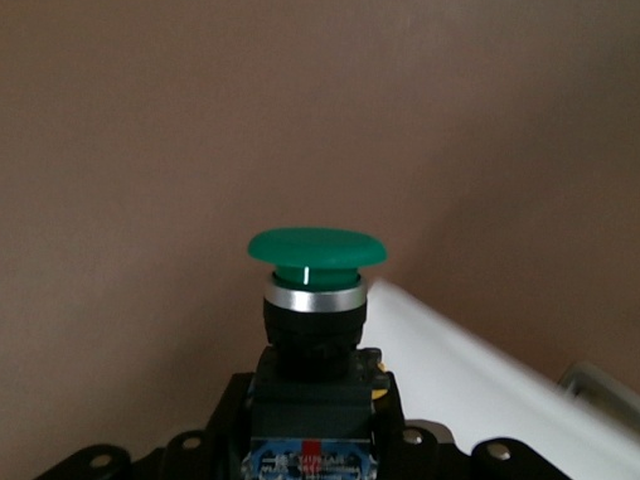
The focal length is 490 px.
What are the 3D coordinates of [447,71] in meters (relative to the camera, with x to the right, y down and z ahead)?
(0.082, -0.108, 0.305)

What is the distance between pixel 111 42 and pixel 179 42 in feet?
0.137

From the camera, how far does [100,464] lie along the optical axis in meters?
0.110

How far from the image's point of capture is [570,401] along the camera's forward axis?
0.332 meters

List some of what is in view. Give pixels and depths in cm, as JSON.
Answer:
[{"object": "drawer", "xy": [480, 384], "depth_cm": 34.1}, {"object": "button", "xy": [316, 248], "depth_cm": 12.3}]

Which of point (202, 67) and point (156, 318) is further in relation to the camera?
point (156, 318)

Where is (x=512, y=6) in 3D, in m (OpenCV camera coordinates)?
(0.122, -0.148, 0.297)

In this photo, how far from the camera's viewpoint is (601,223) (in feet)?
1.061

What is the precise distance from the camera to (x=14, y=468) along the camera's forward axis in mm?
355

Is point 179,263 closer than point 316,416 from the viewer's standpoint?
No

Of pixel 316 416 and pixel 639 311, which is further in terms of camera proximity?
pixel 639 311

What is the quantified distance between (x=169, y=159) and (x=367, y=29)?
15.0cm

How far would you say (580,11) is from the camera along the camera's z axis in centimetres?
29.7

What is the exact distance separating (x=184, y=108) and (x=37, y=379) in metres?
0.210

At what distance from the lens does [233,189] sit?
1.048 feet

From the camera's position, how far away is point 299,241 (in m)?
0.128

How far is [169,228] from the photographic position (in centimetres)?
32.4

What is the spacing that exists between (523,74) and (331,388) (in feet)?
0.862
